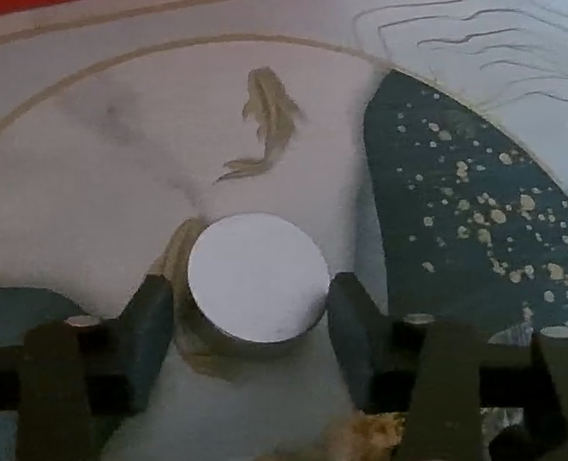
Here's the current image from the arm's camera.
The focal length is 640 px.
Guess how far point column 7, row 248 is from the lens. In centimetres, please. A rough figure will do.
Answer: 17 centimetres.
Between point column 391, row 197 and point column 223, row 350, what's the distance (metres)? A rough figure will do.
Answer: 0.08 metres.
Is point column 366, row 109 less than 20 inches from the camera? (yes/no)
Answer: Yes.
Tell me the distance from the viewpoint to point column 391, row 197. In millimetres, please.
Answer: 215 millimetres.
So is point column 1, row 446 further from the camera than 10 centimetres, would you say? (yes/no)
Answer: Yes.
